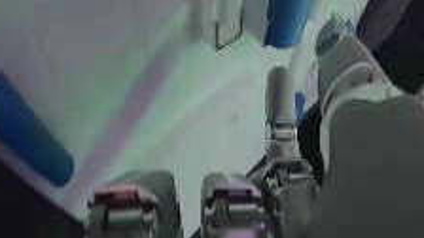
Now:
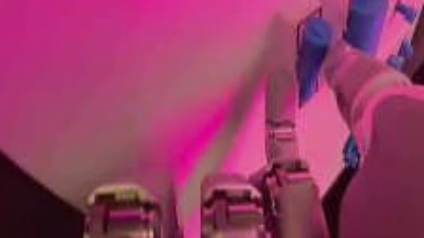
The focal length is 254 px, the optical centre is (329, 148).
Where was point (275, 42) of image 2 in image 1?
out of view
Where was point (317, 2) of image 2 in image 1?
out of view
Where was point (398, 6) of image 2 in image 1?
out of view
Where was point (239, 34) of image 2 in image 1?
out of view
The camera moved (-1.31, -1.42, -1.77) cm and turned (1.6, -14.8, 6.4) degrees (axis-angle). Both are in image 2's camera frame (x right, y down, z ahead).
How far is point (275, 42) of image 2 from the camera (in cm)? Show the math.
In image 1: out of view, so can't triangulate
Estimated depth ≈ 13.0 cm
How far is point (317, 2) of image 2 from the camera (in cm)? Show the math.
In image 1: out of view, so can't triangulate
Estimated depth ≈ 12.5 cm
